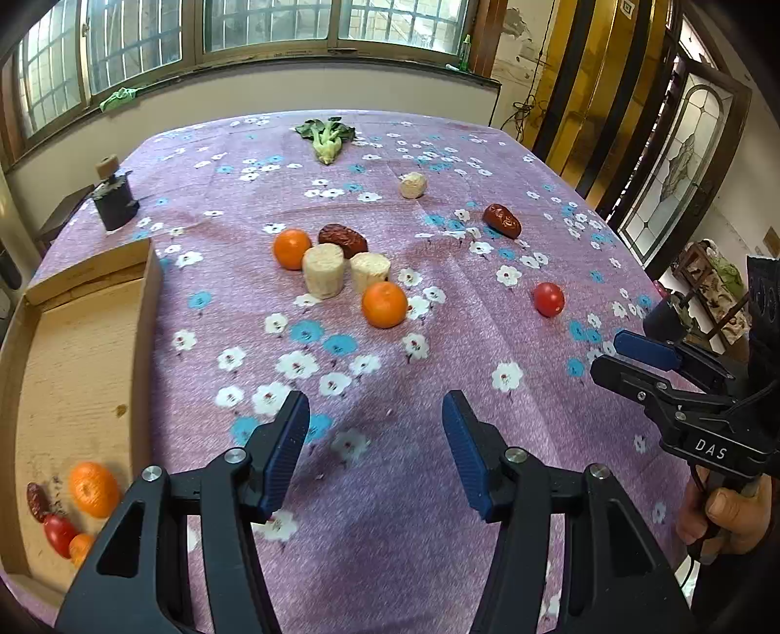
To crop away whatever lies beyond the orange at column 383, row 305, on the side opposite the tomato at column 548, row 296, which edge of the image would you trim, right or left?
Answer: left
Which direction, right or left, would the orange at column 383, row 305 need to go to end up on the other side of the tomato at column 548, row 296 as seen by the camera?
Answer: right
